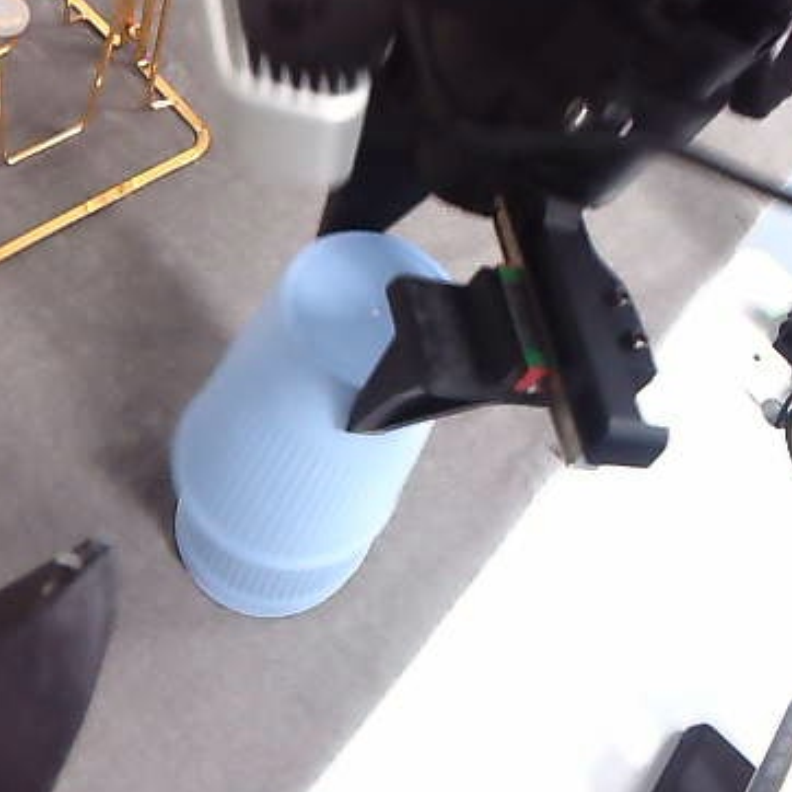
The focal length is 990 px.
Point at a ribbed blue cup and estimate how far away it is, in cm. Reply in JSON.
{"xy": [285, 493], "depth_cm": 33.9}
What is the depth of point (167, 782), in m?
0.39
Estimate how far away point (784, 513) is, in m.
0.57
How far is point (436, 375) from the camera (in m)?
0.24
